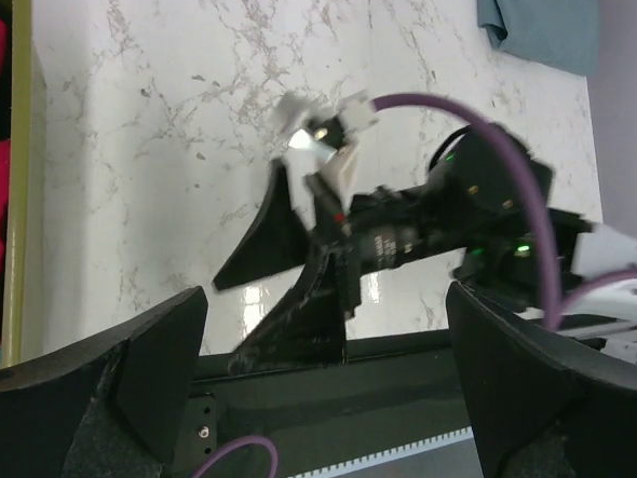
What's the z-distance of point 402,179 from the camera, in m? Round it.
Roughly 0.59 metres
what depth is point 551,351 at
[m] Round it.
Roughly 0.08 metres
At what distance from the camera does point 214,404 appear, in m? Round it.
Roughly 0.44 metres
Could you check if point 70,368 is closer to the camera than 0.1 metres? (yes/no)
Yes
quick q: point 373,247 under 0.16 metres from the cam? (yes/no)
No
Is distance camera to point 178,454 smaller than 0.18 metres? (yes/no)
No
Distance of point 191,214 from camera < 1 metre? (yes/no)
Yes
